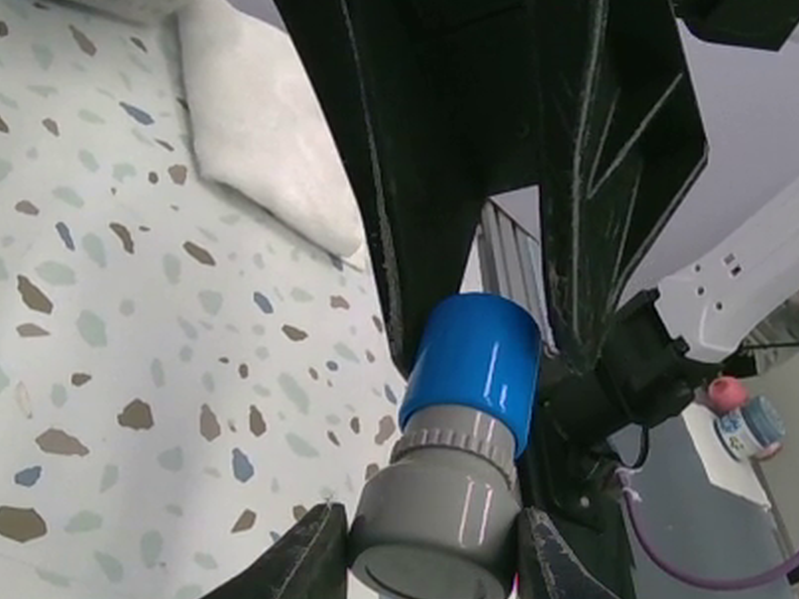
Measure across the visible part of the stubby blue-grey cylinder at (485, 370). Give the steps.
Physical size ≈ 2.5 cm
Opposite edges: (418, 354), (533, 382)
Size in pixels = √((533 - 418)² + (382 - 354)²) = 118 px
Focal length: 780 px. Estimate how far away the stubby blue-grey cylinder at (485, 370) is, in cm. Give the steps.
Distance from the camera = focal length × physical size / size in pixels = 780 × 2.5 / 118 = 16.5 cm
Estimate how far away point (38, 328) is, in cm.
33.5
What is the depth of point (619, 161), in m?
0.177
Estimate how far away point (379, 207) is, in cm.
17.5
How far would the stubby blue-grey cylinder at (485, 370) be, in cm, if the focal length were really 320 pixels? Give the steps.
Distance from the camera = focal length × physical size / size in pixels = 320 × 2.5 / 118 = 6.8 cm
